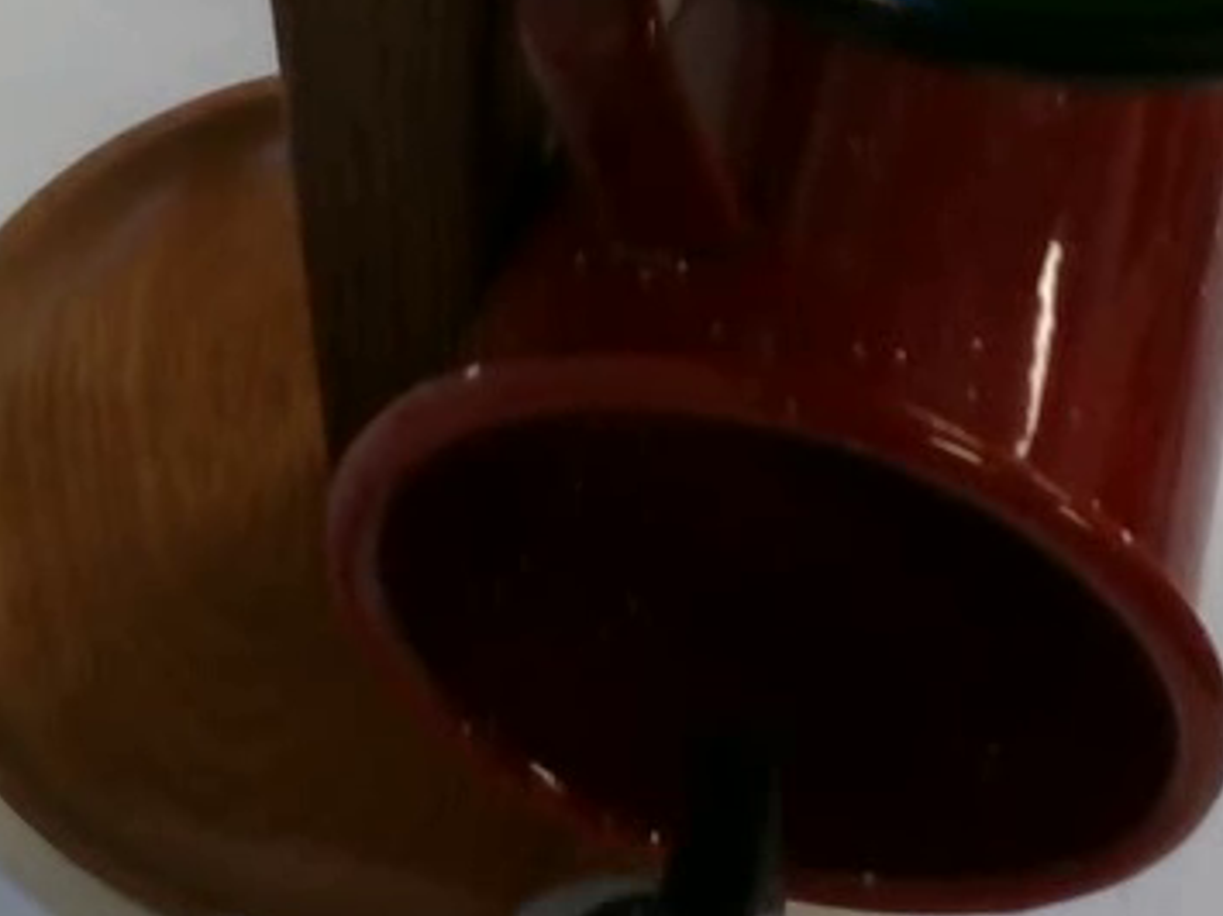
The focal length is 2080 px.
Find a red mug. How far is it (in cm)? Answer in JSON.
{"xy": [656, 542], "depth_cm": 26.8}
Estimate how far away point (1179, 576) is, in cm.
20.2
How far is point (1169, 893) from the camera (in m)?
0.31
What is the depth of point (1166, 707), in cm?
21.0
